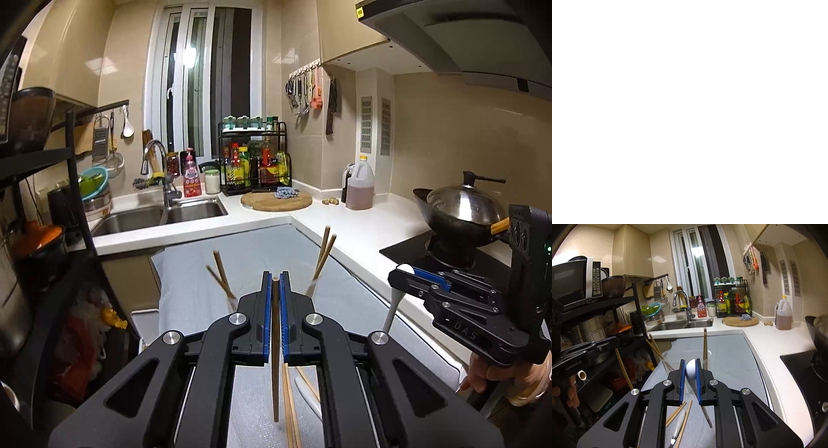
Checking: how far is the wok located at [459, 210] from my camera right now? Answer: 39.8cm
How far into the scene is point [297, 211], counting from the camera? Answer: 91.0cm
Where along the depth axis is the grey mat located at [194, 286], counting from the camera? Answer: 51.8cm
